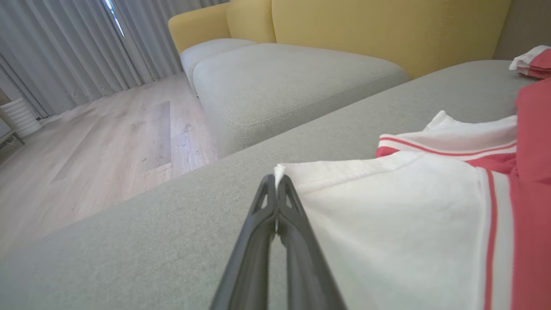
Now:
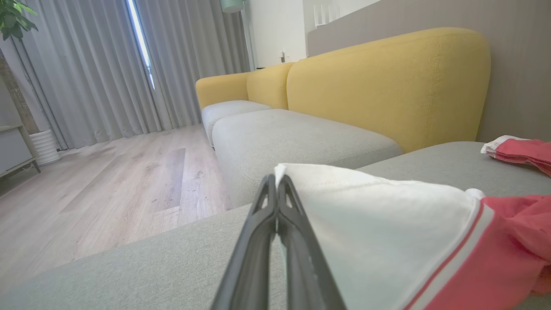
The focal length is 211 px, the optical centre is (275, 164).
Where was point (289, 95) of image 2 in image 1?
[276, 25]
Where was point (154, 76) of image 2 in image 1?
[121, 21]
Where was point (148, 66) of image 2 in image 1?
[111, 9]
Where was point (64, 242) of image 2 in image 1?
[60, 211]
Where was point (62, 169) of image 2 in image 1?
[46, 138]
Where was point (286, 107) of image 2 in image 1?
[274, 40]
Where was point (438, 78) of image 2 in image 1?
out of view
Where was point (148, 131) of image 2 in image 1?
[128, 87]
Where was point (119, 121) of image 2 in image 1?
[94, 79]
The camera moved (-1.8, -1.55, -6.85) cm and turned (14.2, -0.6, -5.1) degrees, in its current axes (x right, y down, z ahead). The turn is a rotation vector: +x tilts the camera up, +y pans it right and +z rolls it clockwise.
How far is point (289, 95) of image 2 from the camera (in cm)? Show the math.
In image 1: (276, 25)
Lens distortion: small
Without the rotation = (276, 25) rotated by (-14.2, 0.6, 5.1) degrees = (287, 91)
Disparity in y = 91 − 95 = -4 px, too small to triangulate
Depth by eye ≈ 154.5 cm
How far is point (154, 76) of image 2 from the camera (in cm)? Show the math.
In image 1: (121, 21)
Lens distortion: too large to triangulate
Depth by eye ≈ 295.2 cm
